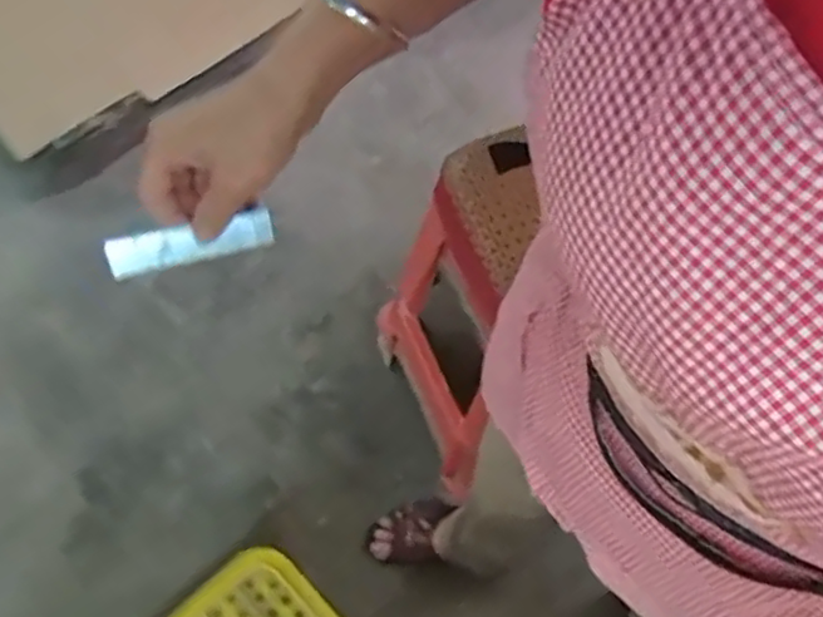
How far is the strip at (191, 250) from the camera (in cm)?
49.3
